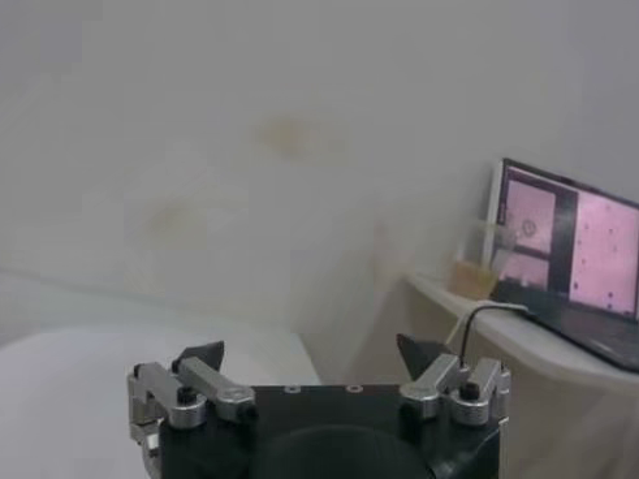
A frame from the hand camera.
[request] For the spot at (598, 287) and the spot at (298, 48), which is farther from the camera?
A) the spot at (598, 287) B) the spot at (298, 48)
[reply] A)
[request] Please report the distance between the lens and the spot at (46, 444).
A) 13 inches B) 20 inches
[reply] A)
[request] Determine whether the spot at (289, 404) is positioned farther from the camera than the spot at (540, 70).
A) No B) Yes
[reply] A)
